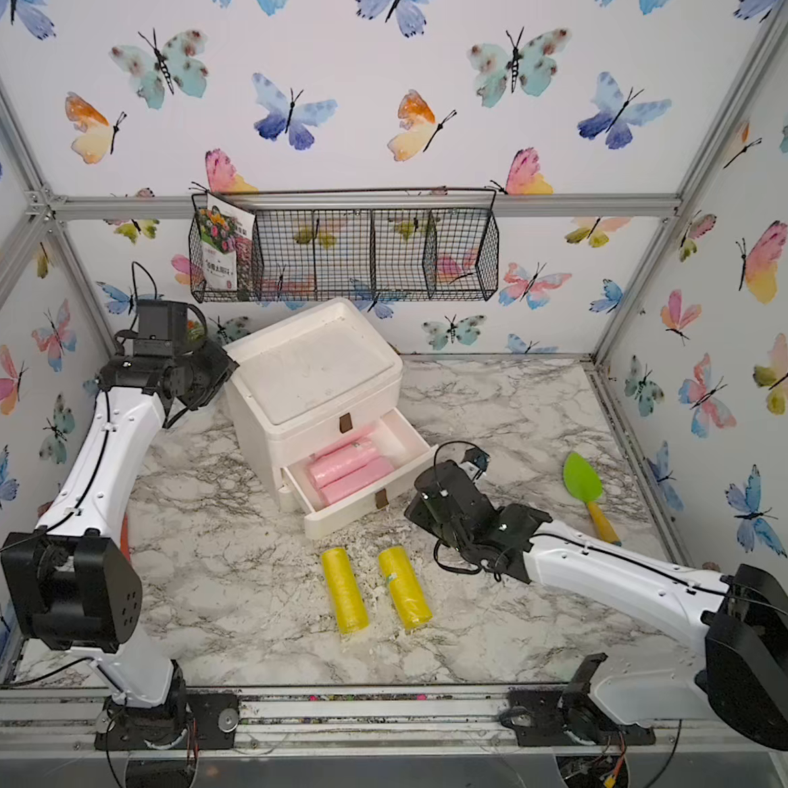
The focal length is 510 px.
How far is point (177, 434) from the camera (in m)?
1.094
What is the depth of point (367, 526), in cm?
95.6
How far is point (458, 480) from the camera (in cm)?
63.3
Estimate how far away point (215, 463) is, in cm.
104.4
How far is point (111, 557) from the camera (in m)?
0.446
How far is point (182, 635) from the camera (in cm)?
83.9
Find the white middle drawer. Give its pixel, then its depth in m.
(333, 484), 0.880 m
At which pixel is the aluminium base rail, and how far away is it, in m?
(471, 718), 0.763 m
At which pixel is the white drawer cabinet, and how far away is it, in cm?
(314, 394), 85.0 cm
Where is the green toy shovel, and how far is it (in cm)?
(581, 478), 101.6 cm
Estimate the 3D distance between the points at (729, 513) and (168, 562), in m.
0.973
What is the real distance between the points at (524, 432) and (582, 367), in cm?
26.5
